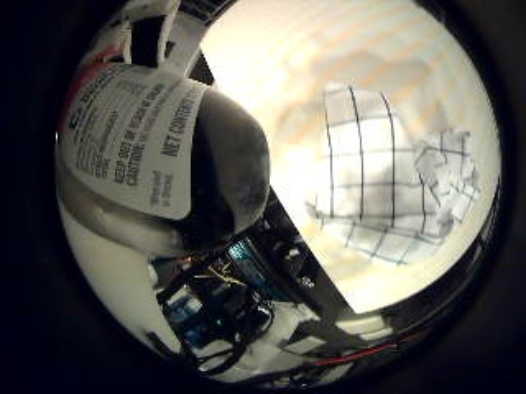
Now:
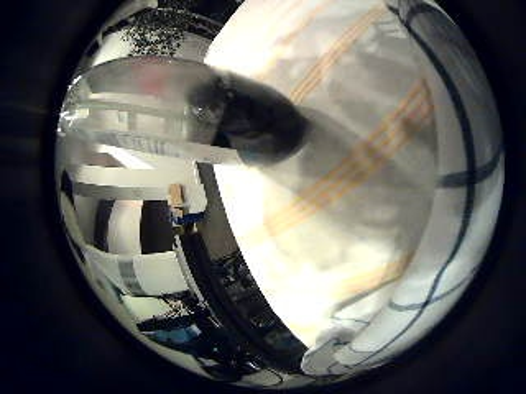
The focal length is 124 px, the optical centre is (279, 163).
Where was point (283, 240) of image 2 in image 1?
[289, 152]
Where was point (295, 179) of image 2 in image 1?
[293, 131]
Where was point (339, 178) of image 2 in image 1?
[305, 129]
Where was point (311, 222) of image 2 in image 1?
[298, 142]
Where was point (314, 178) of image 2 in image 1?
[299, 130]
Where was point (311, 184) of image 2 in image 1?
[298, 131]
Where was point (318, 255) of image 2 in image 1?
[301, 152]
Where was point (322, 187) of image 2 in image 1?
[301, 132]
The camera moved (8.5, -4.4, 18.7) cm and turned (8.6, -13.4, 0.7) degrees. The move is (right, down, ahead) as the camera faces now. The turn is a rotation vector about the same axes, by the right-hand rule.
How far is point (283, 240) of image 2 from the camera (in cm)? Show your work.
Same point in image 1: (289, 152)
Lens distortion: too large to triangulate
Estimated depth ≈ 8.5 cm
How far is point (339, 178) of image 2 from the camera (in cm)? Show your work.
Same point in image 1: (305, 129)
Lens distortion: small
Corrected for the turn = (305, 129) rotated by (-8.6, 13.4, -0.7) degrees = (336, 146)
Parallax in y = 146 − 178 = -32 px
Pixels from centre = 146 − 163 = -17 px
Depth = (focal length × move down − pixels from centre × move ahead) ÷ parallax = (124 × (-4.4) − (-17) × 18.7) ÷ (-32) = (-545.6 − (-317.9)) ÷ (-32) = -227.7 ÷ (-32) = 7.1 cm
